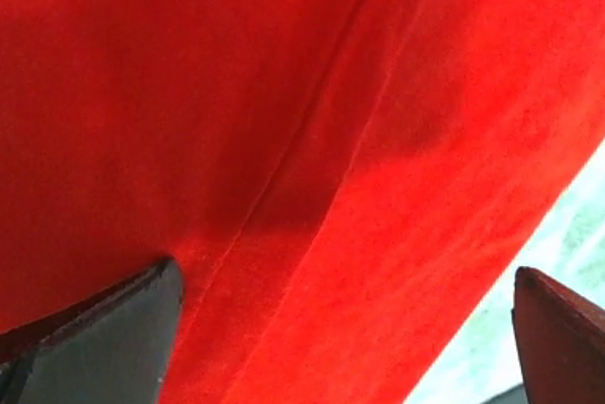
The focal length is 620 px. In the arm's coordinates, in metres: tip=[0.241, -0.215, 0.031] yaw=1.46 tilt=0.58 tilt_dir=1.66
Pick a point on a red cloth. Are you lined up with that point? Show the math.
Red cloth: at (311, 60)
Going straight down, the gripper lands at: (309, 234)
Error right in the image ≈ 0.007 m
Error up in the image ≈ 0.045 m
Image right, in the arm's axes = (cos(yaw), sin(yaw)) = (cos(1.46), sin(1.46)) = (0.111, 0.994)
Image up, in the arm's axes = (-sin(yaw), cos(yaw)) = (-0.994, 0.111)
Move = error right × image right + error up × image up = 0.007 × (0.111, 0.994) + 0.045 × (-0.994, 0.111) = (-0.044, 0.012) m
Goal = tip + move = (0.241, -0.215) + (-0.044, 0.012) = (0.197, -0.203) m
Length of the move = √((-0.044)² + 0.012²) = 0.046 m
Lined up (within 0.02 m)? 0.046 ≥ 0.02, so no
